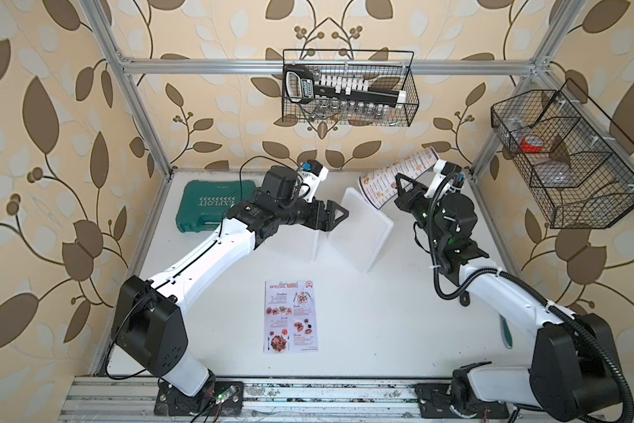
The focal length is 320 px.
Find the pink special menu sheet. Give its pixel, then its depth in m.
(289, 317), 0.883 m
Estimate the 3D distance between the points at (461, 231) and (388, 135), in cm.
62.2
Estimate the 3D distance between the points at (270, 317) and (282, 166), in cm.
45.4
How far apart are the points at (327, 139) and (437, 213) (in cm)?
59.6
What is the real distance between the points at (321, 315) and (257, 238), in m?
0.408
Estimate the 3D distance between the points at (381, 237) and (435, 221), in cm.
21.1
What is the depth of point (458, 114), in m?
1.071
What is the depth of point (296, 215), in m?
0.677
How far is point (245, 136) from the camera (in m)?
1.135
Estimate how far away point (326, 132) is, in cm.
112.8
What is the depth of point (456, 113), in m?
1.068
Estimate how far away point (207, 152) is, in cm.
120.2
